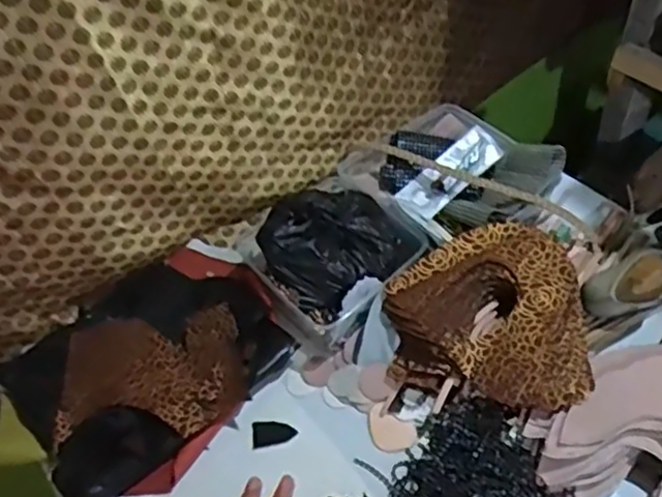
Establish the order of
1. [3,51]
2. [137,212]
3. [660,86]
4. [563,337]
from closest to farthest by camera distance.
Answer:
[3,51] → [563,337] → [137,212] → [660,86]

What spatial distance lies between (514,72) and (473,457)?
2.145 ft

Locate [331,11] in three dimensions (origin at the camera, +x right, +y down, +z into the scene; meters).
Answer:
(0.001, -0.253, 0.717)

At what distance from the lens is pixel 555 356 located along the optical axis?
24.03 inches

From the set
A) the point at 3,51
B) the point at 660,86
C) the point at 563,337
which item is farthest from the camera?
the point at 660,86

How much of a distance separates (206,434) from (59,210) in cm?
26.2

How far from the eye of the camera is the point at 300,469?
63.0cm

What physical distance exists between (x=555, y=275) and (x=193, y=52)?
41.3 cm

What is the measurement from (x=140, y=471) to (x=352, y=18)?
0.519 metres

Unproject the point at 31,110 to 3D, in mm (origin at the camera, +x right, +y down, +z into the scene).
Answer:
(-255, -118, 573)

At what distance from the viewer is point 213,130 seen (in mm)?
721

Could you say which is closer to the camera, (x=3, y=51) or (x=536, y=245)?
(x=3, y=51)

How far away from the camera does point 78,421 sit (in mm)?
654

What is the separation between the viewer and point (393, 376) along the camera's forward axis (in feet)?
2.171

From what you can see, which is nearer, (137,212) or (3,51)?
(3,51)

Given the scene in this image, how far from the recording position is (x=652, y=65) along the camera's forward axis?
82.9 cm

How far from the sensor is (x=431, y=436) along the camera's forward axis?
0.636 meters

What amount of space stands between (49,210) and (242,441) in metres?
0.293

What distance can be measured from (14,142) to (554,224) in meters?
0.569

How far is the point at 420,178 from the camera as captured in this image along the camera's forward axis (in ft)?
2.634

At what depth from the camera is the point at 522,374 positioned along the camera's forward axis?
23.75 inches

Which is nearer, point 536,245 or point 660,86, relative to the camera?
point 536,245

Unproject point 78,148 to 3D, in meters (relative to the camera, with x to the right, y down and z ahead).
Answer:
(-0.237, -0.093, 0.629)
